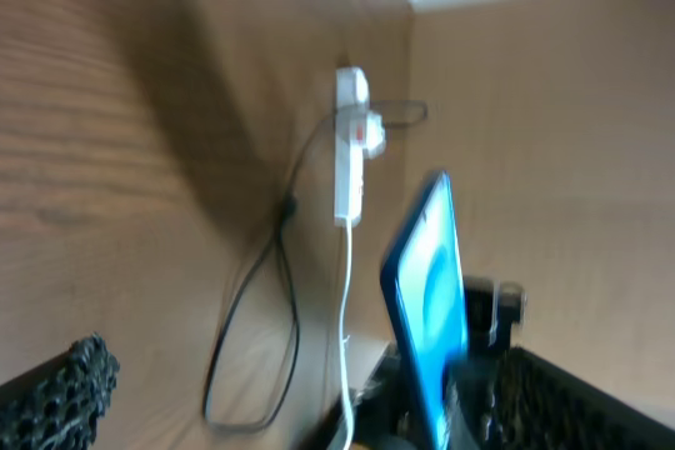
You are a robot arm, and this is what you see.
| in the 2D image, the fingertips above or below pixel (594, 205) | Below. |
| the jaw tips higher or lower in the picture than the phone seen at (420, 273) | Lower. |
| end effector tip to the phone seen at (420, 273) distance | 0.091 m. |
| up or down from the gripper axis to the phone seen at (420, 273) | Down. |
